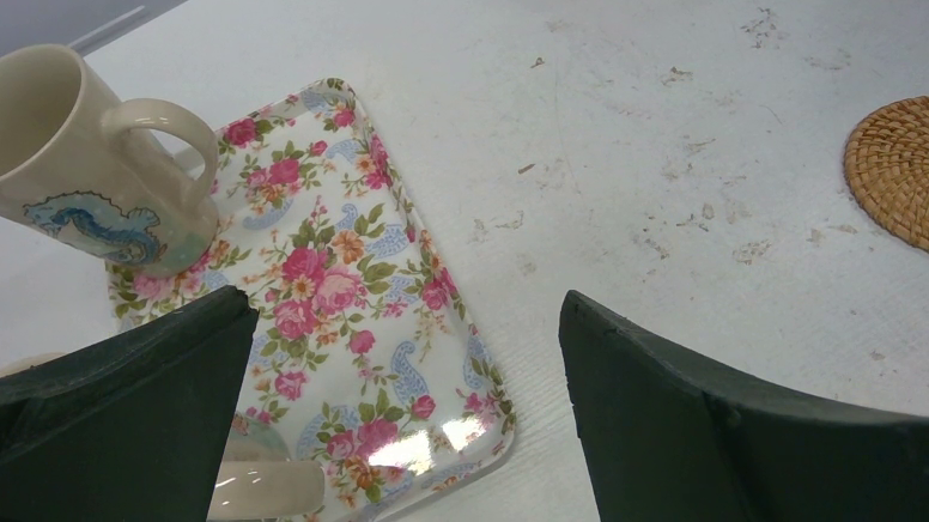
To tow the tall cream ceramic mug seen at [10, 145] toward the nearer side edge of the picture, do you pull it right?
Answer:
no
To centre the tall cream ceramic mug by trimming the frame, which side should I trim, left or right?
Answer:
right
